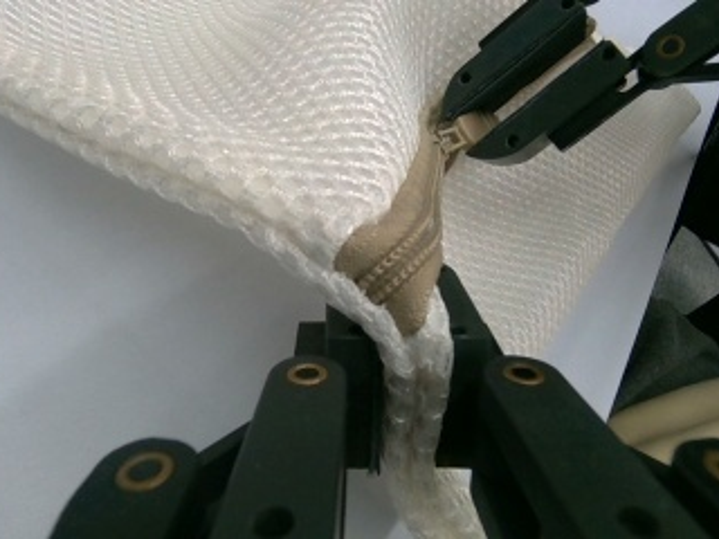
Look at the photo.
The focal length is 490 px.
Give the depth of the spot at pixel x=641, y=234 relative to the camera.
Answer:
~209 mm.
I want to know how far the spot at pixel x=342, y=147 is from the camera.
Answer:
~87 mm.
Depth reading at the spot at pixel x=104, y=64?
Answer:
~100 mm.
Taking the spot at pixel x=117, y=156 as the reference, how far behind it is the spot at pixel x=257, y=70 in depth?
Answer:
~23 mm.
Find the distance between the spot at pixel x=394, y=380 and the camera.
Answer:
~76 mm.
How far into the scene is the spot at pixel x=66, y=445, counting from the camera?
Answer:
~88 mm.
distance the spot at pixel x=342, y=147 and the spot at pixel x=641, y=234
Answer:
~173 mm.
